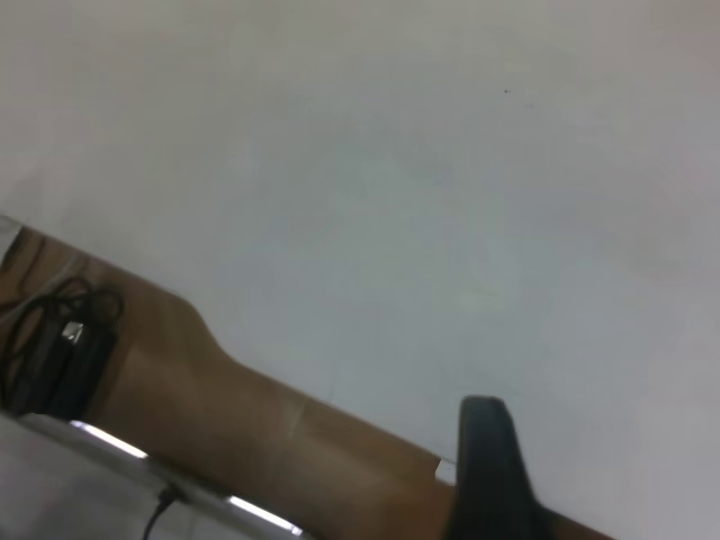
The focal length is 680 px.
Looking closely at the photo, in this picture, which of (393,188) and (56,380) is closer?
(393,188)

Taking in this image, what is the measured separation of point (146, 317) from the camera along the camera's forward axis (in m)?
1.572

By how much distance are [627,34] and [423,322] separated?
0.270 m

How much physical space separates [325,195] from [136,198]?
134mm

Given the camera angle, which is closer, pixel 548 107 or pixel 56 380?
pixel 548 107

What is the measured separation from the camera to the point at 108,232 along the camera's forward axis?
48.1 cm

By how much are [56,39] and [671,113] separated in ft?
1.502

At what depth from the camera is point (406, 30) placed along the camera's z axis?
1.702 ft

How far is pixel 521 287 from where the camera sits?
0.469 meters

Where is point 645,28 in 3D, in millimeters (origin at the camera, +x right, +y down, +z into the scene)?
(218, -186, 518)

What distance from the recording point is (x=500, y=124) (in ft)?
1.639

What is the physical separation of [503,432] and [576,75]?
45.7cm

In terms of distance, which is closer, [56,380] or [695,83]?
[695,83]

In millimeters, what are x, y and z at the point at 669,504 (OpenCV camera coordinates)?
(198, 144, 433)

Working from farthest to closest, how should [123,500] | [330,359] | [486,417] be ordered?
[123,500]
[330,359]
[486,417]

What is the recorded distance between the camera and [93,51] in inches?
20.37

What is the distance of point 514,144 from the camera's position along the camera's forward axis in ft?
1.627

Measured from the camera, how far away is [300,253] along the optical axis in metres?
0.476

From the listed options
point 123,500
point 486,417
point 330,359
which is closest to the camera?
point 486,417

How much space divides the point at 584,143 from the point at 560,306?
0.123m

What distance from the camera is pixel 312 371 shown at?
1.489 feet

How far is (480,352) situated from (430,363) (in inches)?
1.37

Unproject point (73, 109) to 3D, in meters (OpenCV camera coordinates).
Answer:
(-0.205, -0.122, 0.505)
